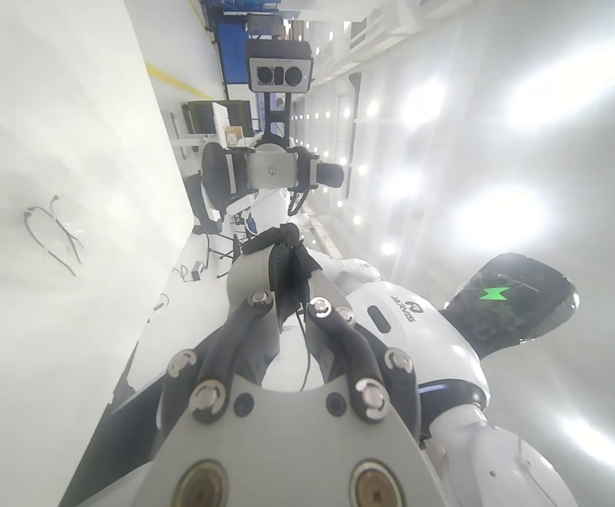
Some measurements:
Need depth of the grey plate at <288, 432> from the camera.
~5 cm
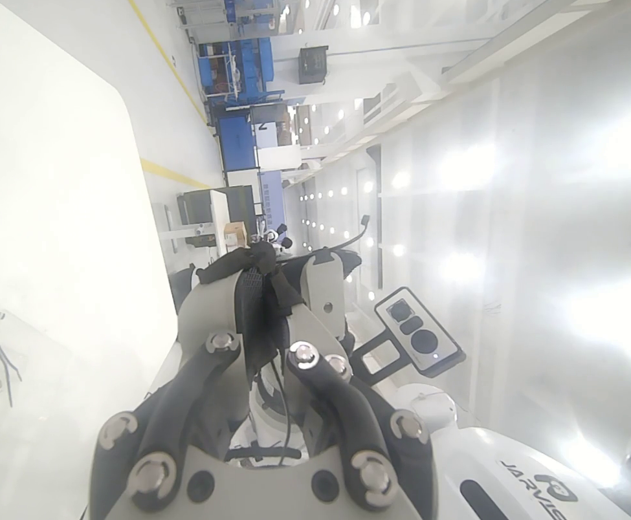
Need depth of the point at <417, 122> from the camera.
~598 cm
